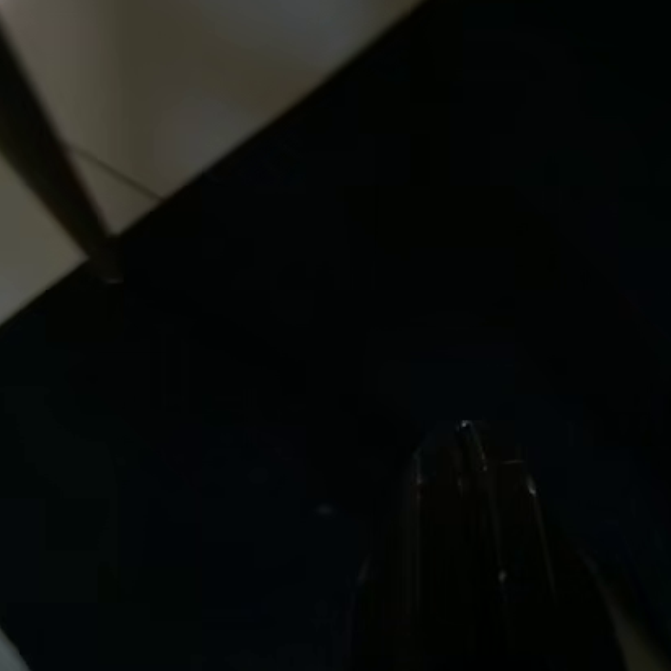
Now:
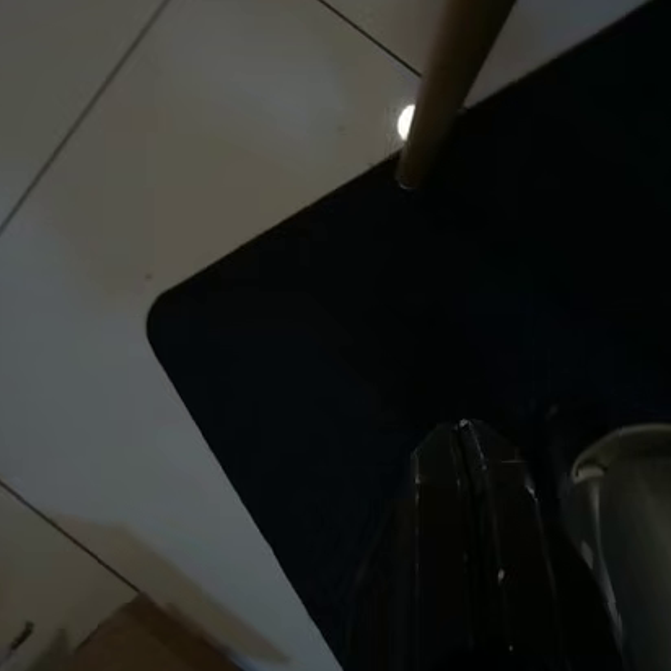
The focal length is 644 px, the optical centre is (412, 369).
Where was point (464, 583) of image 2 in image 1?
on the gripper
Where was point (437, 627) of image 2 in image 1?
on the gripper
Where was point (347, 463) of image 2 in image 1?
[77, 531]
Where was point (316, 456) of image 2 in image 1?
[46, 529]
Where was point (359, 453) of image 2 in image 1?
[88, 520]
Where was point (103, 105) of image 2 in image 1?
out of view
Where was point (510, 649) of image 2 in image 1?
on the gripper
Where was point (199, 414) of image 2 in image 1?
out of view
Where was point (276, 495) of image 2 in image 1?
[9, 574]
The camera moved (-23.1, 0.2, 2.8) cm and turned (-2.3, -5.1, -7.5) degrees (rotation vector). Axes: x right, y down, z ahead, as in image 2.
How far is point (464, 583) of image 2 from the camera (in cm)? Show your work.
Same point in image 1: it moves with the camera, so can't triangulate
Depth ≈ 7.2 cm
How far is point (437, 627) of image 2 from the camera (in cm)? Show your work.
Same point in image 1: it moves with the camera, so can't triangulate
Depth ≈ 6.8 cm
